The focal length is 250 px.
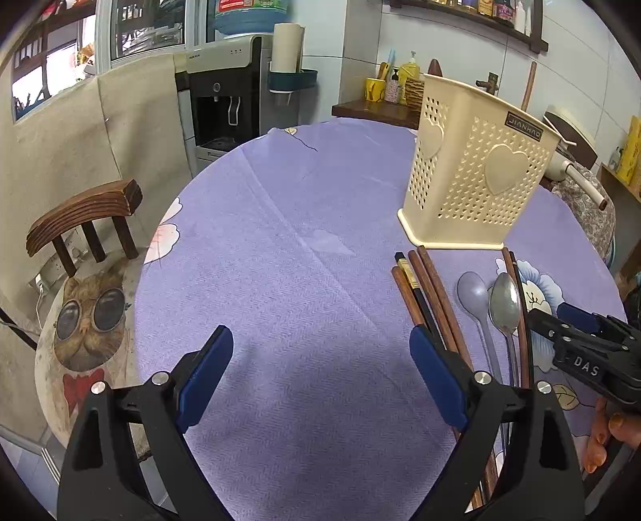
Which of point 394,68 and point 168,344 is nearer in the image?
point 168,344

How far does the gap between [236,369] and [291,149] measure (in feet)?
1.097

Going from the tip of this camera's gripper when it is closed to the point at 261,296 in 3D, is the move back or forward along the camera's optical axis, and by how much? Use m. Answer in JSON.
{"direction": "forward", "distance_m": 0.045}

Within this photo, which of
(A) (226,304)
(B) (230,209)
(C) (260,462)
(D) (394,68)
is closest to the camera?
(C) (260,462)

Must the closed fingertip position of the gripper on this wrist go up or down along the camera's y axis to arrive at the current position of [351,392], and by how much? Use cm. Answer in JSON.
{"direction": "down", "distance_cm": 4.4}

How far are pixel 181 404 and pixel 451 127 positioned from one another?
0.218 meters

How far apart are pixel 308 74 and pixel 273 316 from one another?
0.783m

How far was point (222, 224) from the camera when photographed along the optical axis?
0.231 metres

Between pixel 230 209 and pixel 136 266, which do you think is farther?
pixel 136 266

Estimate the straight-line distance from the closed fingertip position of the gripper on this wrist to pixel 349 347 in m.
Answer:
0.036

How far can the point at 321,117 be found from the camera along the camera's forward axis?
32.78 inches

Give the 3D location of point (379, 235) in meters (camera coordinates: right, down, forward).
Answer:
(0.057, -0.023, 0.232)

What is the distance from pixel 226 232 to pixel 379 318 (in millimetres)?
157

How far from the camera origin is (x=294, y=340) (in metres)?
0.153

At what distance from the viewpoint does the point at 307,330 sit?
159 mm

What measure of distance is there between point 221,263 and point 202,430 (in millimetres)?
133

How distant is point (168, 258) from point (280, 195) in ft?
0.458

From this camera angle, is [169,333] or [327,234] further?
[327,234]

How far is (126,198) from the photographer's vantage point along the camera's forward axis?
258 millimetres

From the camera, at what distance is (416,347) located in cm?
10.6

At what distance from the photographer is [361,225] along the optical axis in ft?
0.790

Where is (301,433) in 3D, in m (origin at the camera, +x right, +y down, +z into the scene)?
(-0.011, 0.096, 0.111)

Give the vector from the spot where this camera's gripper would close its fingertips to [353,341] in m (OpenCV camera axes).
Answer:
(0.022, 0.019, 0.024)

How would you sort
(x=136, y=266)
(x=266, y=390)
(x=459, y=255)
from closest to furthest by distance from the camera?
(x=266, y=390), (x=459, y=255), (x=136, y=266)

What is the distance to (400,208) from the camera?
26.8 cm

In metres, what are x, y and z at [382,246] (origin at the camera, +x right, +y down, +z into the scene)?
(0.057, -0.012, 0.222)

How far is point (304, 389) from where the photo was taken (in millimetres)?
131
